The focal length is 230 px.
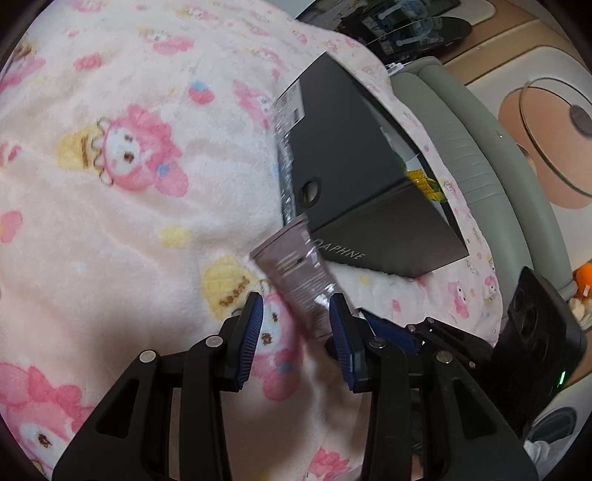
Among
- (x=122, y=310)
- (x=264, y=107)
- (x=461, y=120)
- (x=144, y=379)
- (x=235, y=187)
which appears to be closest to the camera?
(x=144, y=379)

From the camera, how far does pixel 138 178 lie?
0.367 ft

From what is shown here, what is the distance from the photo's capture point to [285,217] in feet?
0.61

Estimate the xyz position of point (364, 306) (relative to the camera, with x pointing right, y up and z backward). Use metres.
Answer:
(0.071, -0.065, -0.212)

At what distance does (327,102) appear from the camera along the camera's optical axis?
0.620ft

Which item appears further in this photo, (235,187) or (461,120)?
(461,120)

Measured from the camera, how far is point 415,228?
0.18 meters

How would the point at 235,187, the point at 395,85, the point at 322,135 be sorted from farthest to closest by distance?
the point at 395,85
the point at 322,135
the point at 235,187

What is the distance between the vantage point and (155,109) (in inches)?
5.22

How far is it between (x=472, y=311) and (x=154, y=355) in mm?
558

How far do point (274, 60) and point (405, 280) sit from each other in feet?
1.44

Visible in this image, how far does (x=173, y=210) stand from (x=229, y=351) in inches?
3.57

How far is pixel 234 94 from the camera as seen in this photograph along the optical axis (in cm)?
20.3

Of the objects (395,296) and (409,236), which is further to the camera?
(395,296)

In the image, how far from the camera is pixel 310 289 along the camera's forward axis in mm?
142

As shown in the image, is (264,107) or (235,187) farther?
(264,107)

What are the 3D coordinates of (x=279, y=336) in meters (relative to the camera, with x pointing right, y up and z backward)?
(-0.009, -0.063, -0.141)

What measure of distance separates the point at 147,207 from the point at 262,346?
109mm

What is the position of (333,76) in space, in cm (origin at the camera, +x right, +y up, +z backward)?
(4.2, 17.6, -19.3)

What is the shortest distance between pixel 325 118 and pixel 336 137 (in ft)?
0.11

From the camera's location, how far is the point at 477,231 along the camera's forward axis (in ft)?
2.00

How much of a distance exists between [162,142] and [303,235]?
0.12 m

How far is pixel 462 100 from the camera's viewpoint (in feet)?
2.56
